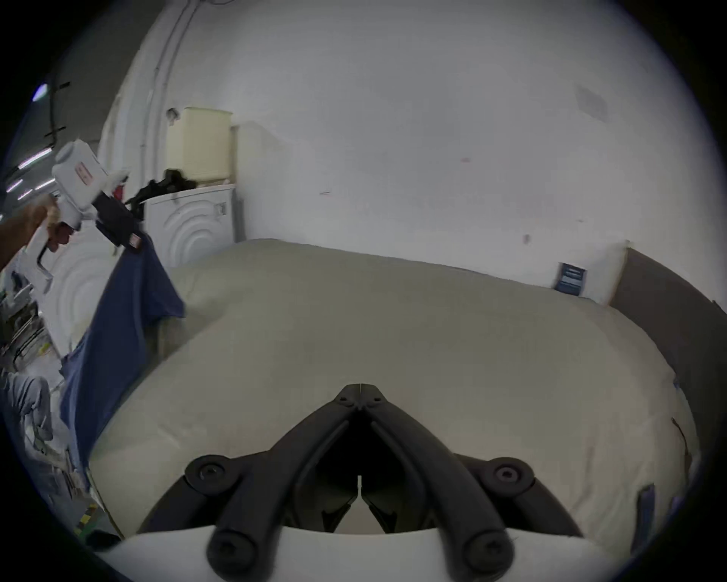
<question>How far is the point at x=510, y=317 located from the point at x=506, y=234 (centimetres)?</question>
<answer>approximately 47.2 centimetres</answer>
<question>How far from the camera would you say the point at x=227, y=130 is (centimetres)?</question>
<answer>approximately 89.5 centimetres</answer>
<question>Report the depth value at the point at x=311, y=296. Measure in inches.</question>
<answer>approximately 21.9 inches</answer>
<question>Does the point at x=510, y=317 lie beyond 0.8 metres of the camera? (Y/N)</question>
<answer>N</answer>
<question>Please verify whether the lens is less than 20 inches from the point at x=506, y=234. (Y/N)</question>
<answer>N</answer>
